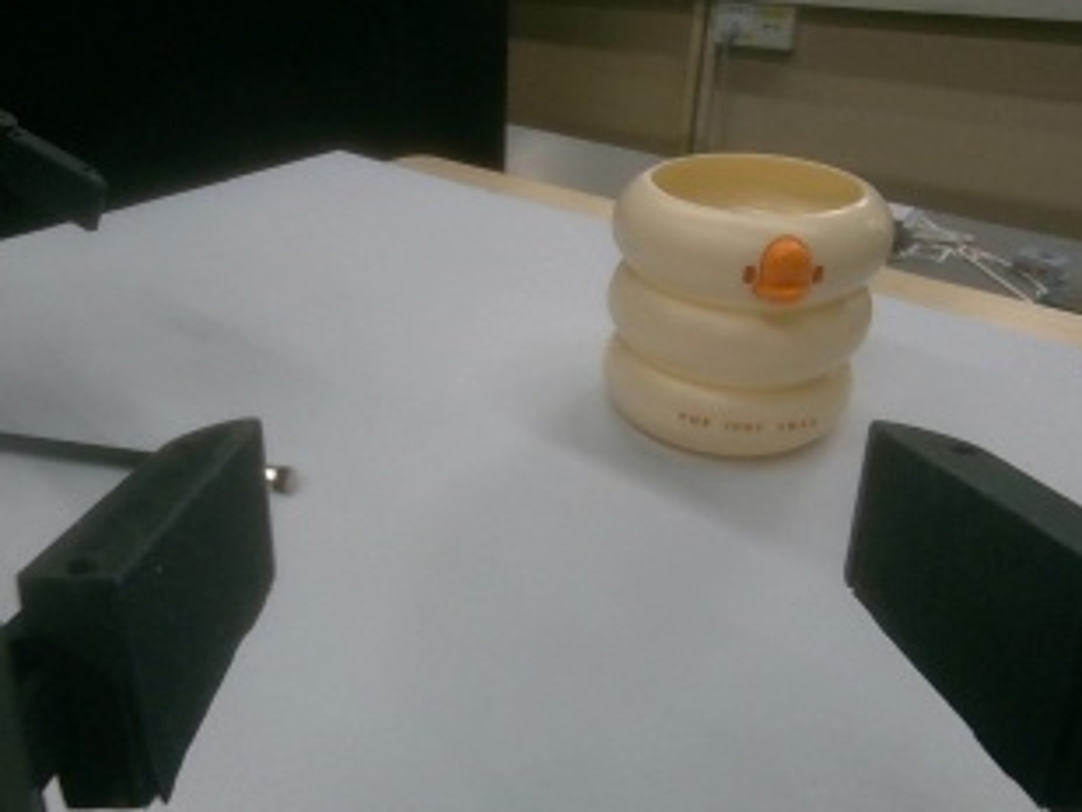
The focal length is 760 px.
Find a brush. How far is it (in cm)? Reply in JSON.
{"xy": [71, 449], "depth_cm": 32.4}
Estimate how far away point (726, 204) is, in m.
0.326
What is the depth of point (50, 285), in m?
0.466
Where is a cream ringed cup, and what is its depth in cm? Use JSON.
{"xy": [744, 302], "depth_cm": 26.8}
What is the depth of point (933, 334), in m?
0.392
